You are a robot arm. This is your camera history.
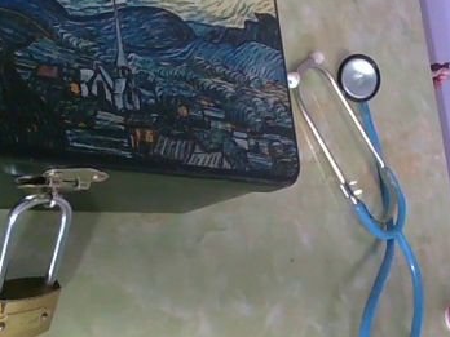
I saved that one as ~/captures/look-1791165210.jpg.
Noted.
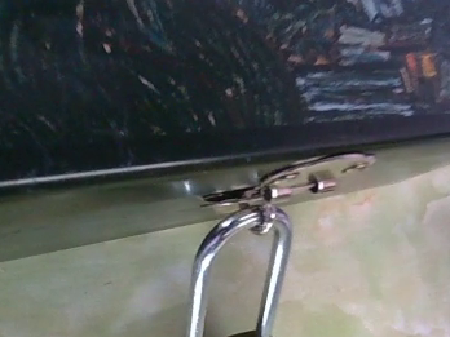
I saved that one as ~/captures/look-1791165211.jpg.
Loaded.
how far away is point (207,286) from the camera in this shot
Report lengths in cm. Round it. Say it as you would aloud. ten centimetres
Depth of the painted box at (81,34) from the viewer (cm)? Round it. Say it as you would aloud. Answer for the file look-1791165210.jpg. nineteen centimetres
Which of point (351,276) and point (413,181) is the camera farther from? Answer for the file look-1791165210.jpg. point (413,181)
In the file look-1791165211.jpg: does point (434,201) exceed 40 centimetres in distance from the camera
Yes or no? no
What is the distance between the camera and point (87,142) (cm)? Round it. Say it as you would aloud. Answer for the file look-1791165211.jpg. six centimetres
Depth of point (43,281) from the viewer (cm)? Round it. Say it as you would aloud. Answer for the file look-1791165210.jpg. twenty-two centimetres
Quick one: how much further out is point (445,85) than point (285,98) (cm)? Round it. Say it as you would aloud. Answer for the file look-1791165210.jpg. forty-six centimetres
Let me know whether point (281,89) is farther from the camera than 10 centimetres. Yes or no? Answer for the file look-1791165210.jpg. yes
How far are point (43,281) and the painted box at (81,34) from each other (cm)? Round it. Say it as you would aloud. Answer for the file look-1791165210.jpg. ten centimetres
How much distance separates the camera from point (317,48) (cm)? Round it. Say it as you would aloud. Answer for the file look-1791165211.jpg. eight centimetres
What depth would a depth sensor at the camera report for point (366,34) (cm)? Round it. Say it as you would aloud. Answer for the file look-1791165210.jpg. fifty-six centimetres
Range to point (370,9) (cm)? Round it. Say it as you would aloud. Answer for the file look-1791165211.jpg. nine centimetres
